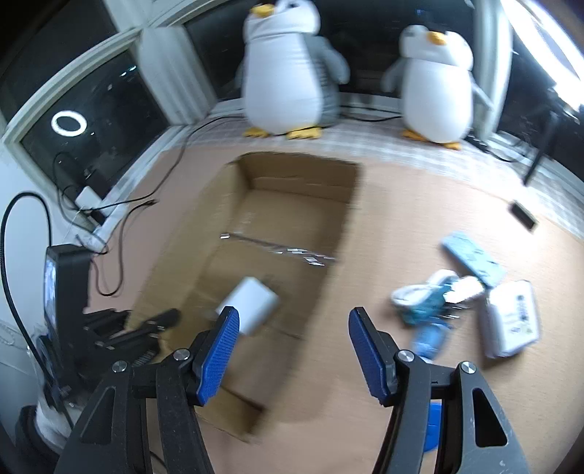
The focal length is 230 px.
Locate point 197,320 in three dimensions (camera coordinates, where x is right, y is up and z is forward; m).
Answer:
(-0.106, -0.075, 0.227)

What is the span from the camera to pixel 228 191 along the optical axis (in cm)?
27.3

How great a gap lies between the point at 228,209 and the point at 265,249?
0.080 metres

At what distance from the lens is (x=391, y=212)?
0.810ft

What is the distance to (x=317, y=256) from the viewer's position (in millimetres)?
234

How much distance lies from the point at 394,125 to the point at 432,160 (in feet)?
0.369

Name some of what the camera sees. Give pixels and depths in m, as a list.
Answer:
- light blue strip (472,257): 0.183 m
- box (344,204): 0.259 m

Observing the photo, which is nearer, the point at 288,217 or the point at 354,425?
the point at 354,425

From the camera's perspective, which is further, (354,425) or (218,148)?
(218,148)

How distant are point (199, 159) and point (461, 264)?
1.570 ft

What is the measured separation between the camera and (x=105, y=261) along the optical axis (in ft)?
1.098

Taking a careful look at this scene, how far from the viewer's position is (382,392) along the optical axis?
0.061 metres

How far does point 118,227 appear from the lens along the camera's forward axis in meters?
0.374

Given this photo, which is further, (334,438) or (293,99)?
(293,99)

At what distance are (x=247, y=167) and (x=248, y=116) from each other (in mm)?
173

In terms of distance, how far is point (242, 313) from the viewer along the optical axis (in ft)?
0.643

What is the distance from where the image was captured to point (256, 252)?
254 mm

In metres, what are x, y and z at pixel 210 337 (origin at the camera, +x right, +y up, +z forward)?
(-0.035, -0.035, 0.085)
